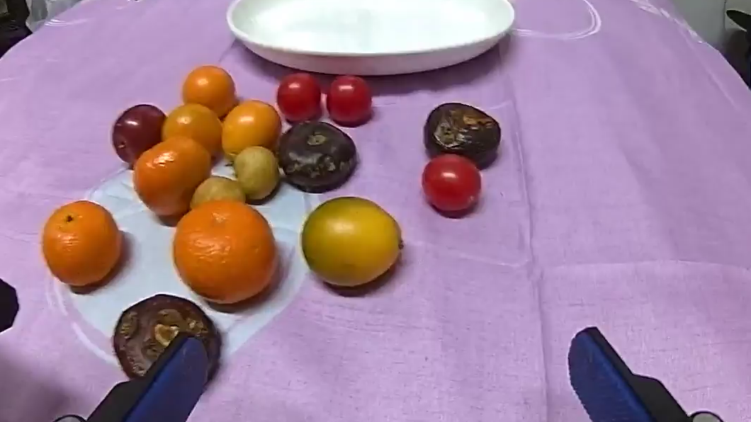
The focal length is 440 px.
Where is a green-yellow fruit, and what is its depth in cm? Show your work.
Pixel: (350, 241)
Endpoints: (301, 241), (400, 241)
Size in pixels = 400 - 301 = 99 px
Actual size ≈ 4.0 cm
Depth = focal length × actual size / size in pixels = 440 × 4.0 / 99 = 17.8 cm
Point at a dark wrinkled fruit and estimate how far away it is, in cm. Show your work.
Pixel: (314, 151)
Endpoints: (278, 156), (356, 156)
Size in pixels = 356 - 278 = 78 px
Actual size ≈ 4.2 cm
Depth = focal length × actual size / size in pixels = 440 × 4.2 / 78 = 23.7 cm
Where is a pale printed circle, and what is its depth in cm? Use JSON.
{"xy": [149, 272], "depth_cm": 18.9}
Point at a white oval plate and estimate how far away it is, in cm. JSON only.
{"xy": [369, 20], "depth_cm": 38.9}
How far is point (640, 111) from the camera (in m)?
0.279
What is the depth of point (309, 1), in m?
0.418
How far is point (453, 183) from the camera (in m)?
0.205
